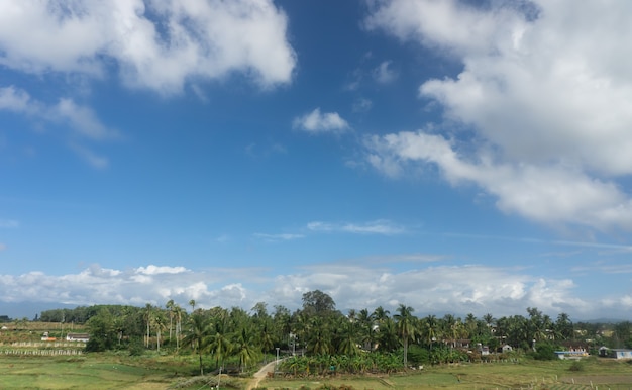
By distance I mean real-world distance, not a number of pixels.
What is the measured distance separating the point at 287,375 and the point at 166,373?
63.0 ft

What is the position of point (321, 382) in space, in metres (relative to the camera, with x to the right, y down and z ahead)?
(0.82, 27.81, 64.25)

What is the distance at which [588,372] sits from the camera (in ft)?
244

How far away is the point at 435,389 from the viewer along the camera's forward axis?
2238 inches

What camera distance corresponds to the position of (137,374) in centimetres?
6700

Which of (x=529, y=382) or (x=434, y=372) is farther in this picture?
(x=434, y=372)

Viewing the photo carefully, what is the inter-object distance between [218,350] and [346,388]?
20.4m

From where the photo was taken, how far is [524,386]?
5747cm

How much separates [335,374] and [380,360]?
1037cm

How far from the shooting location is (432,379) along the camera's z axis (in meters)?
68.4

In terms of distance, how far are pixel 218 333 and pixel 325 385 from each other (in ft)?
61.3

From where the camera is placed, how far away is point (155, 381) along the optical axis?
59938 mm

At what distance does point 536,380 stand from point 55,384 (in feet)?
214

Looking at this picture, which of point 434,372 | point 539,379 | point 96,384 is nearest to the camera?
point 96,384

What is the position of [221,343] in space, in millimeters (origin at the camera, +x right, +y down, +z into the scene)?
(-13954, 21864, 63969)

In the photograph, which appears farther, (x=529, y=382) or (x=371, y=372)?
(x=371, y=372)

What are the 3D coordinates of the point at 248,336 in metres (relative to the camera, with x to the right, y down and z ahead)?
(-10.84, 22.90, 69.88)

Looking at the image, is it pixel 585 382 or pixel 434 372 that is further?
pixel 434 372

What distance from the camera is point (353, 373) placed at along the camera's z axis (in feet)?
242

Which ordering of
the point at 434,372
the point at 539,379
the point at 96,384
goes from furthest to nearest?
the point at 434,372
the point at 539,379
the point at 96,384

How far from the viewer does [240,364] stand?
7144 centimetres

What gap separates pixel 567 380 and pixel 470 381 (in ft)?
47.4

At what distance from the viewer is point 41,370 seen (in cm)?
6656
